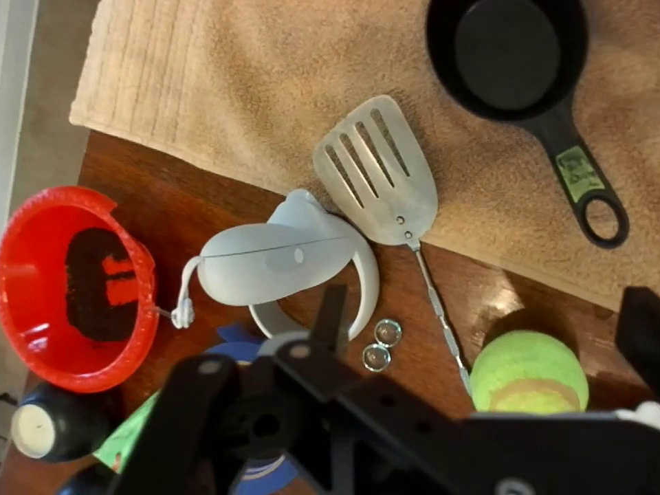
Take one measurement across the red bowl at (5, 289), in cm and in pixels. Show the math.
Physical size ≈ 14.6 cm
Edges: (65, 187), (84, 392)
Size in pixels = √((84 − 65)² + (392 − 187)²) = 206 px
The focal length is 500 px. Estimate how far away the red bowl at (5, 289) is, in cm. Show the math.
Distance from the camera = focal length × physical size / size in pixels = 500 × 14.6 / 206 = 35.4 cm
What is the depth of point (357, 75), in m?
0.330
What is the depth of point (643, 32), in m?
0.277
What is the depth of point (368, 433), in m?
0.086
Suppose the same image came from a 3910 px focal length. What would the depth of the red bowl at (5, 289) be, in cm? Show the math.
Distance from the camera = focal length × physical size / size in pixels = 3910 × 14.6 / 206 = 277.1 cm
